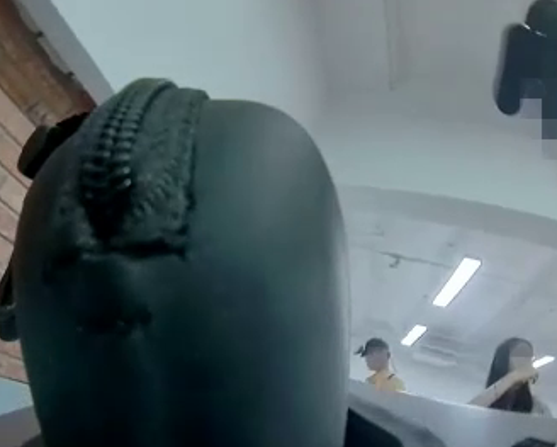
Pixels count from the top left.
the case at (179, 381) depth from viewpoint: 4.5 centimeters
the spot at (382, 247) depth (from camera): 220.2 centimeters
viewer distance to the spot at (175, 208): 5.1 centimeters
farther from lens, the spot at (421, 294) or the spot at (399, 51): the spot at (421, 294)
d(the spot at (399, 51), the case at (179, 381)): 207.4 centimeters
the spot at (367, 116) depth: 160.4 centimeters
the spot at (174, 248) range from camera: 5.0 centimeters
depth at the spot at (265, 345): 5.1 centimeters
